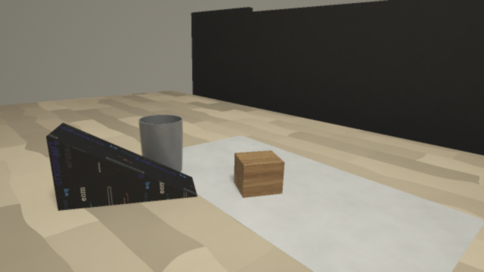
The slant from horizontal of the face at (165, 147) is 88°.
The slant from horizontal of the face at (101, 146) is 29°.
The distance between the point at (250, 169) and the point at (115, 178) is 145 millimetres.
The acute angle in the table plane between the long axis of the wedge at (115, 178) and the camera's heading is 74°.
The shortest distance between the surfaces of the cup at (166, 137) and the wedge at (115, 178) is 6 millimetres.
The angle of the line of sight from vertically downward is 74°.
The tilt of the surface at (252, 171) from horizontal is 90°.
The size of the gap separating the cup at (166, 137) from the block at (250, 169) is 78 millimetres.
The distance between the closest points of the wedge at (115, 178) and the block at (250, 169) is 50 millimetres.
